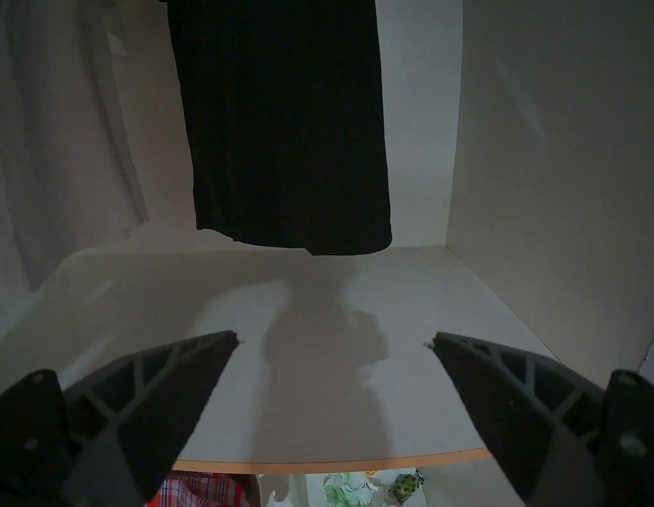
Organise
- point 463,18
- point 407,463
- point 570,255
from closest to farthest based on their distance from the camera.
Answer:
1. point 407,463
2. point 570,255
3. point 463,18

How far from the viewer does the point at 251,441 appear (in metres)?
0.29

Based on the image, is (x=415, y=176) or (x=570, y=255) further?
(x=415, y=176)

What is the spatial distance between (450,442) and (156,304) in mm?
499

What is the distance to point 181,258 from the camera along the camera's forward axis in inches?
28.26

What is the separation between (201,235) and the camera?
2.406 feet

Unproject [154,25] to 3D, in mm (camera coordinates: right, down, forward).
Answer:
(-352, -460, 555)

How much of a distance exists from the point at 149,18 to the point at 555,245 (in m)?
0.83

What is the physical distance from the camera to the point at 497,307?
1.646 ft

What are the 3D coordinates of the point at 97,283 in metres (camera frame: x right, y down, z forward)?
(-0.476, 0.062, 0.613)

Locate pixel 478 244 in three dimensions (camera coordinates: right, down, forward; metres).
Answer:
(0.297, -0.017, 0.594)

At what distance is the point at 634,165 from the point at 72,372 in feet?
2.28

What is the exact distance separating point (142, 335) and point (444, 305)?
479mm

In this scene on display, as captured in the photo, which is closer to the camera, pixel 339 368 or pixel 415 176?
pixel 339 368

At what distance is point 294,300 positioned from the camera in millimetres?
542

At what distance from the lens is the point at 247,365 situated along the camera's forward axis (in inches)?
15.56

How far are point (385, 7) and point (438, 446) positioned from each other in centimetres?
72.2

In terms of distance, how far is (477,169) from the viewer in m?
0.58

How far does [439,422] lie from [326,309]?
0.826 ft

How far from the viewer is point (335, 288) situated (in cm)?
57.8

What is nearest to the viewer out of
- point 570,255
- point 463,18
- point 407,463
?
point 407,463

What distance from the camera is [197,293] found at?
0.57m
